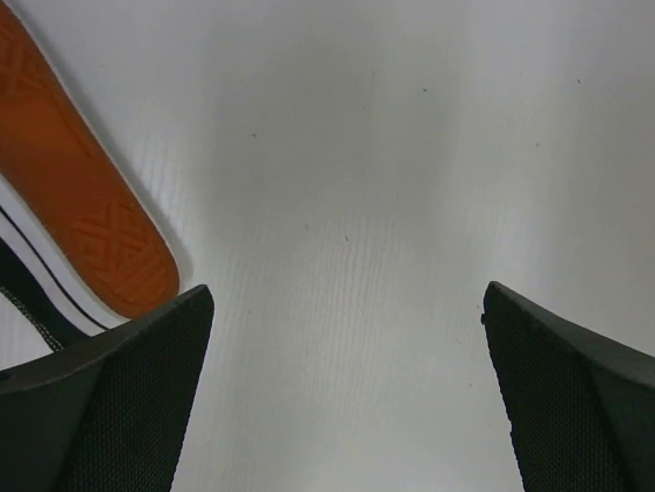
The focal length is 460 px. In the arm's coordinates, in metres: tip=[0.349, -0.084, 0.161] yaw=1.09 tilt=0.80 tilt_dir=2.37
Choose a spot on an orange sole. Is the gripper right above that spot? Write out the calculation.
Orange sole: at (28, 128)
Spot straight below the gripper: (279, 237)
Gap right in the image ≈ -0.121 m
Gap up in the image ≈ 0.061 m
Image right, in the arm's axes = (cos(yaw), sin(yaw)) = (cos(1.09), sin(1.09)) = (0.462, 0.887)
Image up, in the arm's axes = (-sin(yaw), cos(yaw)) = (-0.887, 0.462)
Move = gap right × image right + gap up × image up = -0.121 × (0.462, 0.887) + 0.061 × (-0.887, 0.462) = (-0.110, -0.079) m
Goal = tip + move = (0.349, -0.084) + (-0.110, -0.079) = (0.239, -0.163) m
Length of the move = √((-0.110)² + (-0.079)²) = 0.135 m
Lined up (within 0.02 m)? 0.135 ≥ 0.02, so no
